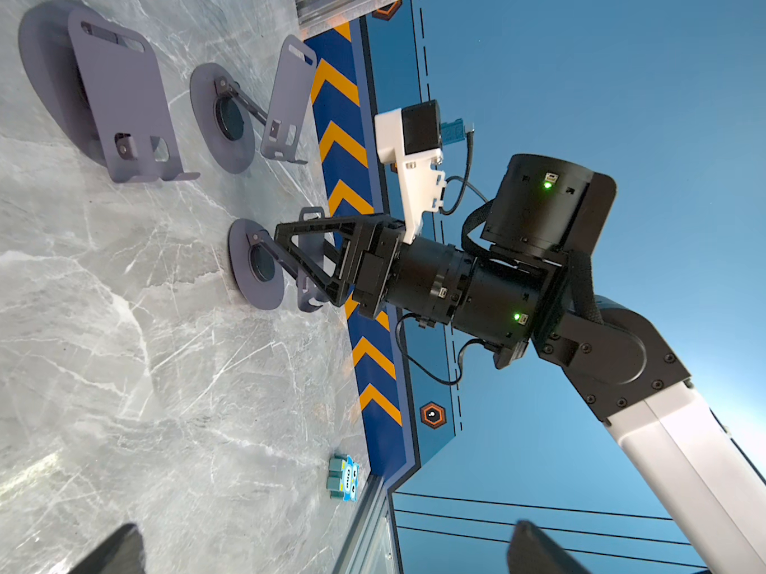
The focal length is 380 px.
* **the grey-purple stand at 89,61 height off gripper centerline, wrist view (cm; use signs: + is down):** -12
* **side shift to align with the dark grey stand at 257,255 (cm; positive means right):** -7
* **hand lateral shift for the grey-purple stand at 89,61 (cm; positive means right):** -13
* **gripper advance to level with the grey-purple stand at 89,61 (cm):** 18
